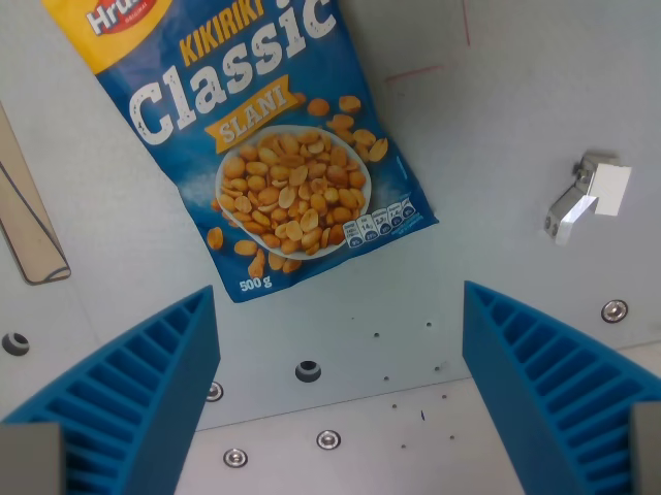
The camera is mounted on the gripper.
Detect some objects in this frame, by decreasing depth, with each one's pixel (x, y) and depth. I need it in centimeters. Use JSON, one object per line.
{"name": "brown wooden strip", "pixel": [28, 229], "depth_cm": 39.7}
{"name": "metal bracket", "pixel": [601, 182], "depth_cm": 36.8}
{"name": "blue peanut bag", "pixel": [261, 114], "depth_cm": 33.1}

